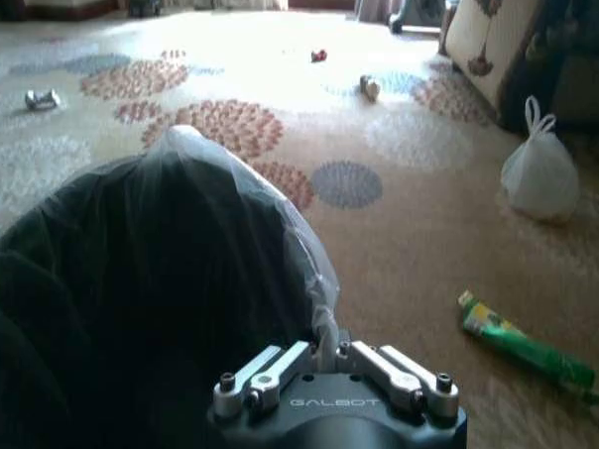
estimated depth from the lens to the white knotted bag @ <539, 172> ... 0.918m
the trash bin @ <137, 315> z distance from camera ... 0.223m
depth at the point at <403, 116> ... 1.488m
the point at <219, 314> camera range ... 0.222m
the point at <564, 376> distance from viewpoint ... 0.552m
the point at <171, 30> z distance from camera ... 2.697m
